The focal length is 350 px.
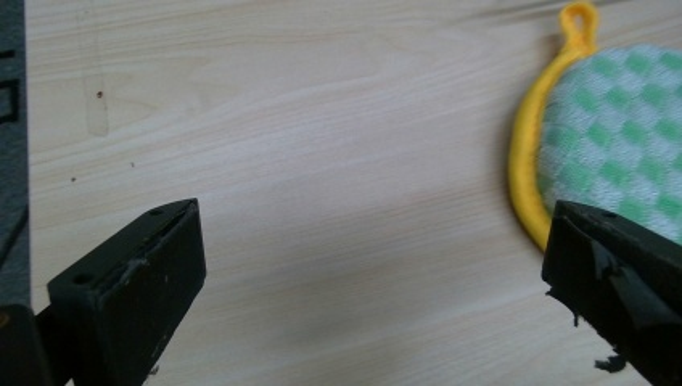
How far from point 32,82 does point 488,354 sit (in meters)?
0.250

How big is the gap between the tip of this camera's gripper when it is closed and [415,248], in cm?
5.4

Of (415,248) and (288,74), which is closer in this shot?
(415,248)

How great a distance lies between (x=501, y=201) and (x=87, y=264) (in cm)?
16.1

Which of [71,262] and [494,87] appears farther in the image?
[494,87]

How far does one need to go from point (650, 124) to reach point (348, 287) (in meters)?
0.146

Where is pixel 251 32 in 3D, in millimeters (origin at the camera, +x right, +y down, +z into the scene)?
(-48, -86, 187)

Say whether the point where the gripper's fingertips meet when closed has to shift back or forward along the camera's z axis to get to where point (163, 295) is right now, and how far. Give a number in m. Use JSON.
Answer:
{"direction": "back", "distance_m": 0.043}

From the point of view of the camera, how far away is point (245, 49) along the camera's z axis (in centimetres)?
18.4

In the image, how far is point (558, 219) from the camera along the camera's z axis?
0.275 feet

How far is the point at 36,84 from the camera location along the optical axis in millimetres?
172

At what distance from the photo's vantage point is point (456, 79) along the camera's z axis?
18.5cm

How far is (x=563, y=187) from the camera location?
5.56 inches

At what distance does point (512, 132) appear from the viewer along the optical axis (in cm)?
16.1

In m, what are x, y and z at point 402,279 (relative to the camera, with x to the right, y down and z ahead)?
(0.027, 0.038, 0.155)

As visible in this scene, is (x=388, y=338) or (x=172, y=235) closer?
(x=172, y=235)

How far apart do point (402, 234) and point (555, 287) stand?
79mm

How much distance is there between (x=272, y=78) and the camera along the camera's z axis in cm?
18.0

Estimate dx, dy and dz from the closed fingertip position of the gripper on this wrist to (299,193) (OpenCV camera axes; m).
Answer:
(-0.029, -0.007, 0.050)

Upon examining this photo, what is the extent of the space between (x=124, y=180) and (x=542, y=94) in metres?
0.197

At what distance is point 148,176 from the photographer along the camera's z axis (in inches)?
6.38

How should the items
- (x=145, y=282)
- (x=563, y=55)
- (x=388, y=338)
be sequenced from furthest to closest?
1. (x=563, y=55)
2. (x=388, y=338)
3. (x=145, y=282)

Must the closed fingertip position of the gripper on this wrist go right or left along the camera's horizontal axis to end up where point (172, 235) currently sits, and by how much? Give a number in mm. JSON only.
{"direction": "left", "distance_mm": 46}

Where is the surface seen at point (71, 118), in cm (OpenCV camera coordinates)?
(-13.1, -3.6, 16.8)

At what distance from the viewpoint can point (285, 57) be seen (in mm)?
183

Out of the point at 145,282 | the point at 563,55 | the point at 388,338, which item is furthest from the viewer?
the point at 563,55

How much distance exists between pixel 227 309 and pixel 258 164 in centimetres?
6.6
